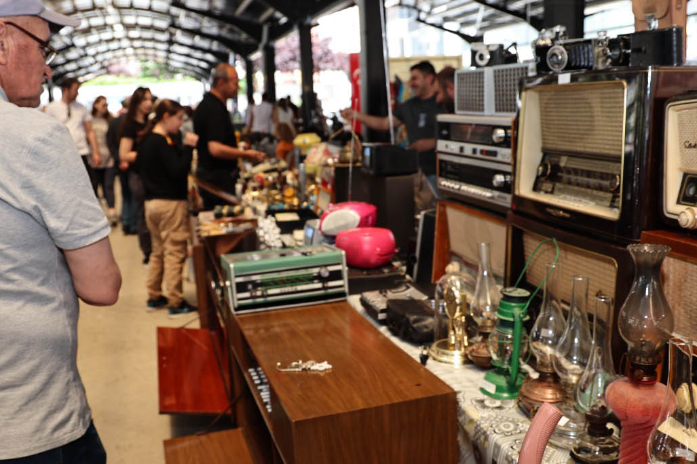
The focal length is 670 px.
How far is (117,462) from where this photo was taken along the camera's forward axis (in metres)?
3.09

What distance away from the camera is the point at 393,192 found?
11.0 ft

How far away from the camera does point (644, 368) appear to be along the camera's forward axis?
1.20m

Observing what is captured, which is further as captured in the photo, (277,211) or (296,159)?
(296,159)

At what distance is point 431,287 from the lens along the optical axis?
2.49 meters

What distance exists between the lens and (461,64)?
23.3ft

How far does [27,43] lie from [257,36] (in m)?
14.6

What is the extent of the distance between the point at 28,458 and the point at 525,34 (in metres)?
12.8

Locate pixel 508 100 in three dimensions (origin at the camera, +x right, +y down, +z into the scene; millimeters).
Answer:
(498, -409, 2072)

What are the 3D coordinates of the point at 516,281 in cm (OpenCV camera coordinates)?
(49, 14, 192)

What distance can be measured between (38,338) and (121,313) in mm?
4170

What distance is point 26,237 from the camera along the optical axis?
50.5 inches

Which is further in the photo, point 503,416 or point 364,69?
point 364,69

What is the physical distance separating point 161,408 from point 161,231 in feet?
6.91

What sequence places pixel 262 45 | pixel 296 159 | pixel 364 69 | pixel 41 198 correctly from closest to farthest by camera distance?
pixel 41 198
pixel 296 159
pixel 364 69
pixel 262 45

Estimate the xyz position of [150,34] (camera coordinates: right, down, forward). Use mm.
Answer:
(-6986, -6946, 23821)

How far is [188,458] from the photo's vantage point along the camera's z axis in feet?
7.87

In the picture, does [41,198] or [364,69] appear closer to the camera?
[41,198]

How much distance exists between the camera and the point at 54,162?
126 cm

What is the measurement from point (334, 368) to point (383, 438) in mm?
249

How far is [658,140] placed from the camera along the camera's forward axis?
4.62 feet

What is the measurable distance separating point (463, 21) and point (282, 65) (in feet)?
30.2

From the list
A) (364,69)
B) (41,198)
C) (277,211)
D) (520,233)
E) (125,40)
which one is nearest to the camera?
(41,198)
